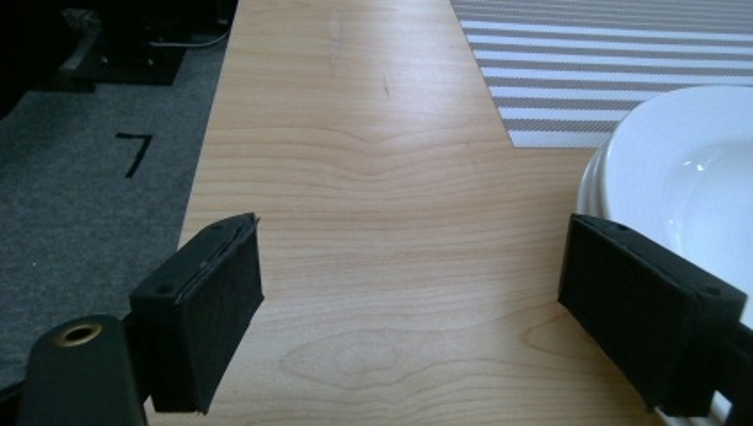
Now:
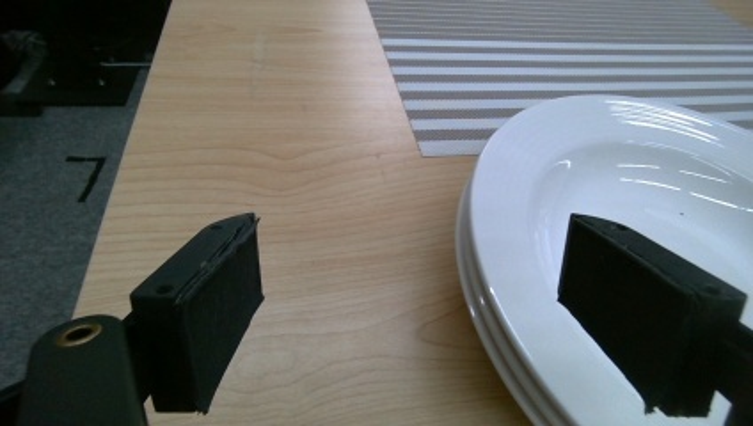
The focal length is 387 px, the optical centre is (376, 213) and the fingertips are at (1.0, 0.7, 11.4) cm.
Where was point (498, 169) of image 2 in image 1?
[627, 162]
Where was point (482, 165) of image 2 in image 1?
[611, 157]
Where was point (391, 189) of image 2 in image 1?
[484, 179]
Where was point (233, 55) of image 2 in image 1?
[310, 32]
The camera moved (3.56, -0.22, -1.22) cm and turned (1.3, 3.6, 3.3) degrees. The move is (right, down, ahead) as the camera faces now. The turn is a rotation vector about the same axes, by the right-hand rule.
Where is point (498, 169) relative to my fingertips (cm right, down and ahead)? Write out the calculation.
Match in image 1: (627, 162)
Lens distortion: small
With the camera's turn undone = (627, 162) rotated by (-1.3, -3.6, -3.3) degrees = (590, 160)
Disparity in x = 590 - 498 = 92 px
Pixels from centre = 590 - 376 = 214 px
Depth = (focal length * move right - pixels from centre * move ahead) / disparity = (387 * 3.56 - 214 * (-1.22)) / 92 = (1377.72 - (-261.08)) / 92 = 1638.8 / 92 = 17.8 cm
Right of the camera = (x - centre x) * depth / focal length = (498 - 376) * 17.8 / 387 = 5.6 cm
Down from the camera = (y - centre y) * depth / focal length = (169 - 213) * 17.8 / 387 = -2.0 cm
From the fingertips = (right, down, depth) - fingertips = (5.6, -2.0, 17.8) - (1.0, 0.7, 11.4) = (4.6, -2.7, 6.4) cm
If I closed now, would that point be between the fingertips? no
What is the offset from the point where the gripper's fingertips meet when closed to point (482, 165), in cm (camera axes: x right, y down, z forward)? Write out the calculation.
Match in image 1: (611, 157)
Lens distortion: small
With the camera's turn undone = (611, 157) rotated by (-1.3, -3.6, -3.3) degrees = (575, 155)
Disparity in x = 575 - 482 = 93 px
Pixels from centre = 575 - 376 = 199 px
Depth = (focal length * move right - pixels from centre * move ahead) / disparity = (387 * 3.56 - 199 * (-1.22)) / 93 = (1377.72 - (-242.78)) / 93 = 1620.5 / 93 = 17.4 cm
Right of the camera = (x - centre x) * depth / focal length = (482 - 376) * 17.4 / 387 = 4.8 cm
Down from the camera = (y - centre y) * depth / focal length = (165 - 213) * 17.4 / 387 = -2.2 cm
From the fingertips = (right, down, depth) - fingertips = (4.8, -2.2, 17.4) - (1.0, 0.7, 11.4) = (3.8, -2.9, 6.0) cm
If I closed now, would that point be between the fingertips? no
